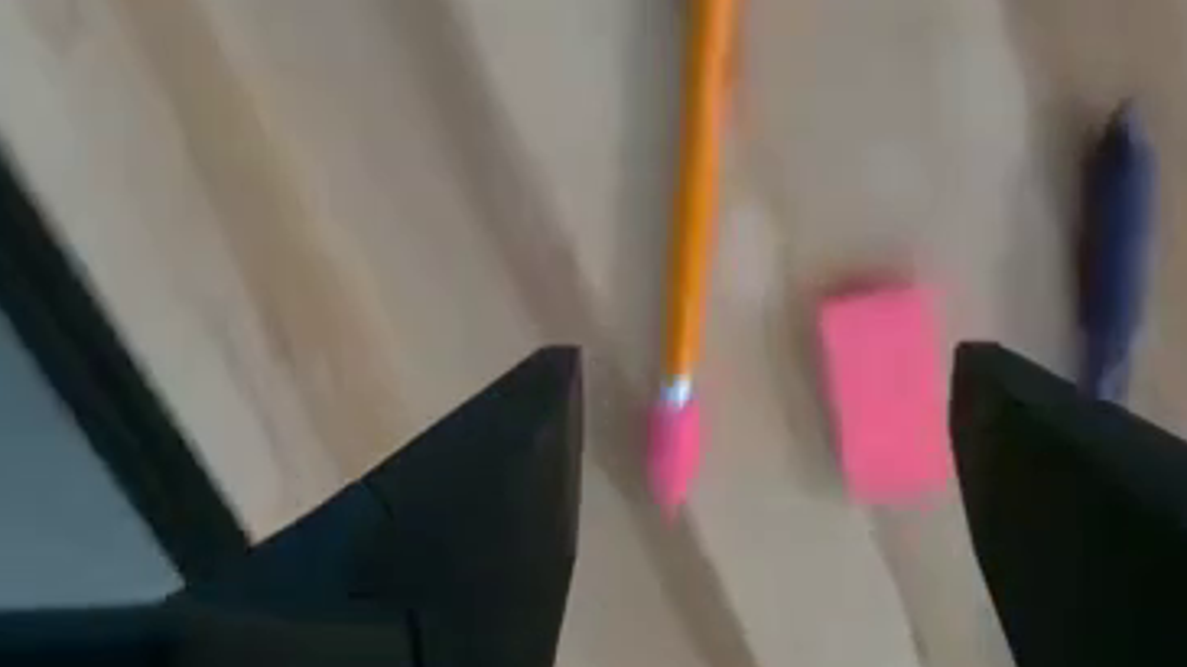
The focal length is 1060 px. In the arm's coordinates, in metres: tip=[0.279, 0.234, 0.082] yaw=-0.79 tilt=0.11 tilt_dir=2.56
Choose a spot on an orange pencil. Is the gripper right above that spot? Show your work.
Orange pencil: pixel (710, 108)
Spot straight below the gripper: (796, 129)
Gap right in the image ≈ -0.016 m
Gap up in the image ≈ 0.004 m
Image right, in the arm's axes = (cos(yaw), sin(yaw)) = (cos(-0.79), sin(-0.79)) = (0.704, -0.710)
Image up, in the arm's axes = (-sin(yaw), cos(yaw)) = (0.710, 0.704)
Move = gap right × image right + gap up × image up = -0.016 × (0.704, -0.710) + 0.004 × (0.710, 0.704) = (-0.008, 0.014) m
New position = tip + move = (0.279, 0.234) + (-0.008, 0.014) = (0.271, 0.248) m
Length of the move = √((-0.008)² + 0.014²) = 0.016 m
Lined up (within 0.02 m)? 0.016 < 0.02, so yes
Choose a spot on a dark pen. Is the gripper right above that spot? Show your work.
Dark pen: pixel (1113, 239)
Spot straight below the gripper: (796, 129)
Gap right in the image ≈ 0.058 m
Gap up in the image ≈ -0.018 m
Image right, in the arm's axes = (cos(yaw), sin(yaw)) = (cos(-0.79), sin(-0.79)) = (0.704, -0.710)
Image up, in the arm's axes = (-sin(yaw), cos(yaw)) = (0.710, 0.704)
Move = gap right × image right + gap up × image up = 0.058 × (0.704, -0.710) + (-0.018) × (0.710, 0.704) = (0.028, -0.054) m
New position = tip + move = (0.279, 0.234) + (0.028, -0.054) = (0.307, 0.180) m
Length of the move = √(0.028² + (-0.054)²) = 0.061 m
Lined up (within 0.02 m)? 0.061 ≥ 0.02, so no
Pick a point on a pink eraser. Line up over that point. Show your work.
Pink eraser: pixel (882, 392)
Spot straight below the gripper: (796, 129)
Gap right in the image ≈ 0.019 m
Gap up in the image ≈ -0.051 m
Image right, in the arm's axes = (cos(yaw), sin(yaw)) = (cos(-0.79), sin(-0.79)) = (0.704, -0.710)
Image up, in the arm's axes = (-sin(yaw), cos(yaw)) = (0.710, 0.704)
Move = gap right × image right + gap up × image up = 0.019 × (0.704, -0.710) + (-0.051) × (0.710, 0.704) = (-0.023, -0.049) m
New position = tip + move = (0.279, 0.234) + (-0.023, -0.049) = (0.256, 0.185) m
Length of the move = √((-0.023)² + (-0.049)²) = 0.054 m
Lined up already (within 0.02 m)? 0.054 ≥ 0.02, so no
